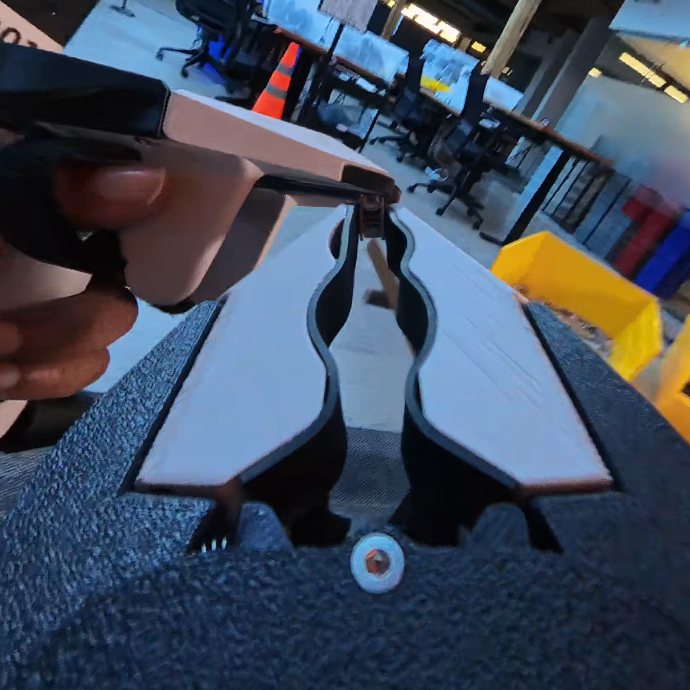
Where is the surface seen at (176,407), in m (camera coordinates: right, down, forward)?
(-0.026, 0.008, 0.079)

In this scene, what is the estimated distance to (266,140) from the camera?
0.412 ft

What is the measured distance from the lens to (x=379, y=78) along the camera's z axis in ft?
8.432

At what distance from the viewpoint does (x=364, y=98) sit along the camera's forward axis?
249.0 centimetres

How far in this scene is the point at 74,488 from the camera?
0.070 metres

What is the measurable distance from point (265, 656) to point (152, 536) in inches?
0.85

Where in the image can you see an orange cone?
(278, 85)

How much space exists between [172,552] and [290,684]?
0.021 metres

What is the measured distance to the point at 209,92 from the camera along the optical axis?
11.947 ft

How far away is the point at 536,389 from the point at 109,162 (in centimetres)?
12.5

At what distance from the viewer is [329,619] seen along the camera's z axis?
5.4 centimetres

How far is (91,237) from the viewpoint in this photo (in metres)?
0.141

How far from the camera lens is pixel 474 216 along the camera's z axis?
402.3cm

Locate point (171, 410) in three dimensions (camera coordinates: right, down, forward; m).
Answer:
(-0.026, 0.009, 0.079)
